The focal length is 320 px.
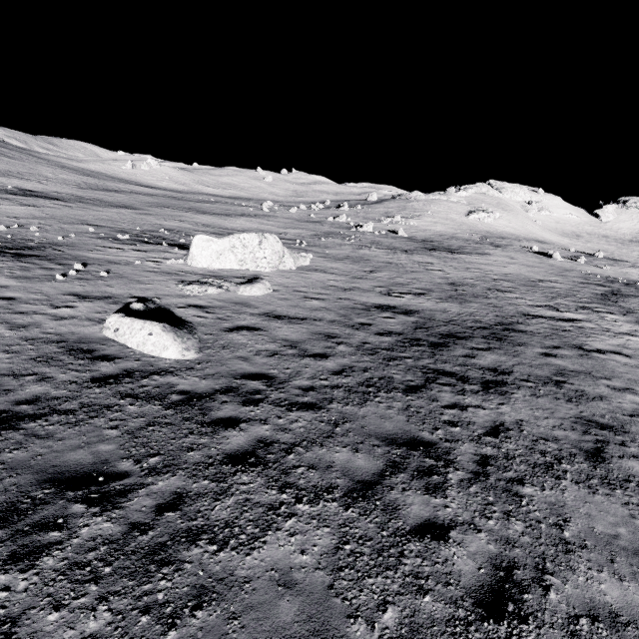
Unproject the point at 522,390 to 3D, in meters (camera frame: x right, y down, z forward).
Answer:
(6.29, 2.21, 9.89)

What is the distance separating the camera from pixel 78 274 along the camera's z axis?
13727 mm

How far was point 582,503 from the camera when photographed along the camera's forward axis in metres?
5.85

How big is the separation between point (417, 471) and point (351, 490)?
1.45 metres

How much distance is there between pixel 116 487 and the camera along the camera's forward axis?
15.8 feet

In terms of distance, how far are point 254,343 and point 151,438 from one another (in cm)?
466

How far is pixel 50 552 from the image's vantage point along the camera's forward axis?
3.85 m

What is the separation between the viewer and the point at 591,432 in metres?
8.22

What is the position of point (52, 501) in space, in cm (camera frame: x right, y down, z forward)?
(-373, 254, 446)

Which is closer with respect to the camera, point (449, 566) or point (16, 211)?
point (449, 566)

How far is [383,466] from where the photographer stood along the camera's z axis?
597 centimetres

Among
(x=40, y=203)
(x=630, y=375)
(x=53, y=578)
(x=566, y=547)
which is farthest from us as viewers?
(x=40, y=203)

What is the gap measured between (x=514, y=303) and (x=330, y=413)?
61.4 feet

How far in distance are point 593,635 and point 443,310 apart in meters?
15.0

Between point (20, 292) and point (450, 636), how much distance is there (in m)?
14.9

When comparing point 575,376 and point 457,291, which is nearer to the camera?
point 575,376

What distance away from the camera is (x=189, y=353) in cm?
887

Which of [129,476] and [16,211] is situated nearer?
[129,476]

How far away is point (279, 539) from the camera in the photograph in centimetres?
438

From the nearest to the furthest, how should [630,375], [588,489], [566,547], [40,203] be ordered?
[566,547] < [588,489] < [630,375] < [40,203]

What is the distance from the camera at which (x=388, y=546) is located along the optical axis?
14.8 ft

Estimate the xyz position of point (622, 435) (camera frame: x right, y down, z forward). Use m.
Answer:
(7.89, 3.03, 8.32)

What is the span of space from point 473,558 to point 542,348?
481 inches
